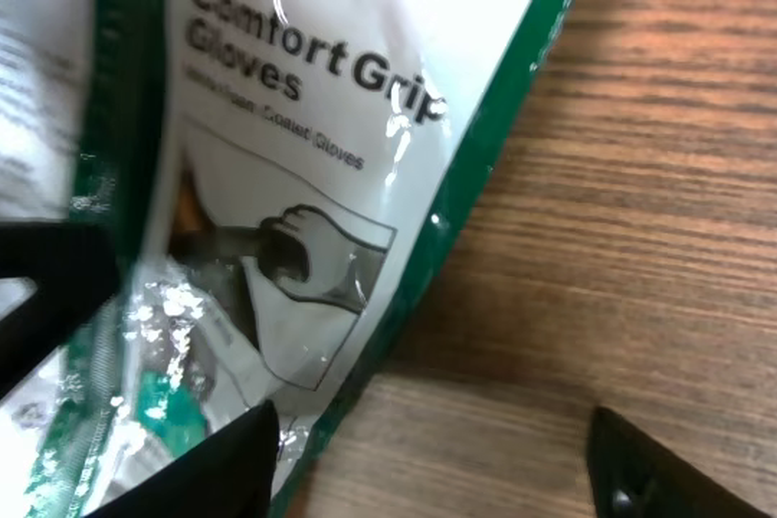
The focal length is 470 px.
Input: How far away along the pointing direction is the packet near (317, 127) from the gripper fingertips (millimetres)? A rough figure will do. Answer in JSON.
Output: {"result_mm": 18}
Input: Side of the packet near (317, 127) with respect to the end effector: left or right? Answer in JSON.
Output: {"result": "left"}
